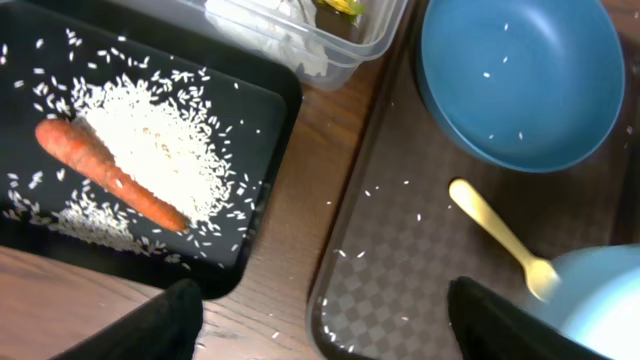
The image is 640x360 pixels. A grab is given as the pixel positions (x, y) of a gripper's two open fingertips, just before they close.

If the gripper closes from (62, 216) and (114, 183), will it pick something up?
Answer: No

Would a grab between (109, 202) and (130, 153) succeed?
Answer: Yes

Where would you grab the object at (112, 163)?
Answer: [[102, 200], [137, 156]]

